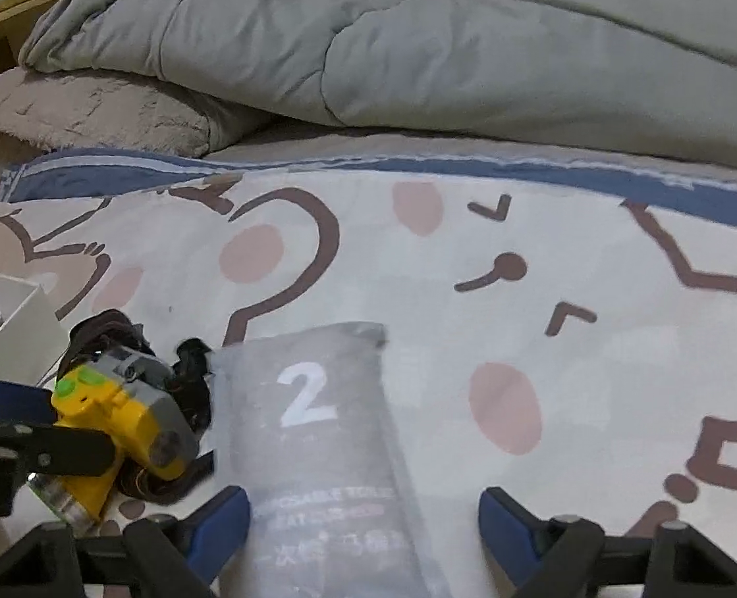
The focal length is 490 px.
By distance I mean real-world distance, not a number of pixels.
Between the spot at (x=18, y=426) and the spot at (x=321, y=318), the distance is 149 millimeters.
Measured from the camera, the spot at (x=321, y=318) is 242 millimeters away.
The camera sees the spot at (x=402, y=297) at a depth of 241 millimeters.
